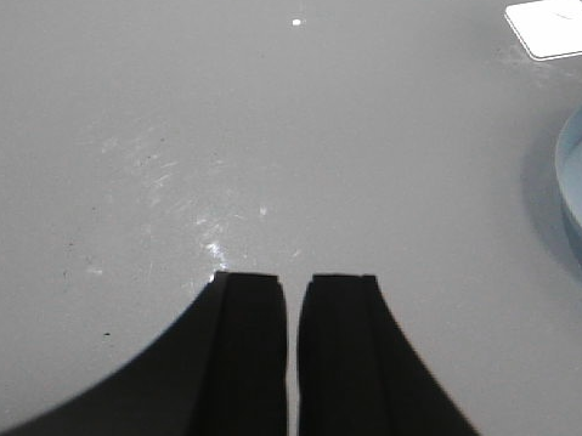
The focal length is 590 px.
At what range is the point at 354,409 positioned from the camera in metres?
0.079

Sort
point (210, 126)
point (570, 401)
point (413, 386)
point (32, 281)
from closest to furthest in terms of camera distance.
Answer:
point (413, 386), point (570, 401), point (32, 281), point (210, 126)

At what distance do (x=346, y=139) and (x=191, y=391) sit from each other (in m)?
0.358

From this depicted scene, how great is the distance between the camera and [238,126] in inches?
17.11

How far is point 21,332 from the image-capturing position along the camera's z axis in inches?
13.68

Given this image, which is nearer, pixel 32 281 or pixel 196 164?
pixel 32 281

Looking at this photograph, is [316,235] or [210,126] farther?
[210,126]

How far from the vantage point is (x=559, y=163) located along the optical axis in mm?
381

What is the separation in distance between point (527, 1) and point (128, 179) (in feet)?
1.204

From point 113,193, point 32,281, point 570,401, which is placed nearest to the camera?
point 570,401

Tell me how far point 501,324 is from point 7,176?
335 millimetres

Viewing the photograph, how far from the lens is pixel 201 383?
0.079 metres

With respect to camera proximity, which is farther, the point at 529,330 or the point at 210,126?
the point at 210,126

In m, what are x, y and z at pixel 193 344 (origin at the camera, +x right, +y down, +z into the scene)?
(-0.014, 0.018, 0.089)

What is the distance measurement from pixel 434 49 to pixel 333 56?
82mm

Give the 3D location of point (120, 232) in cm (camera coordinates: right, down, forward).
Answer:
(-10.9, 0.9, 38.4)

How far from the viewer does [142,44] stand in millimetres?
497

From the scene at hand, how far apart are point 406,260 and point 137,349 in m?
0.163

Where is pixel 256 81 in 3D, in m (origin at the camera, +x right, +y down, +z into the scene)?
(-0.027, -0.107, 0.462)

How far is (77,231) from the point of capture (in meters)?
0.386

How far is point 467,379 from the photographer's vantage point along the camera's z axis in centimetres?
31.9

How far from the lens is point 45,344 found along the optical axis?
1.123ft

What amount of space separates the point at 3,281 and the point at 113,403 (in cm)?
33.0
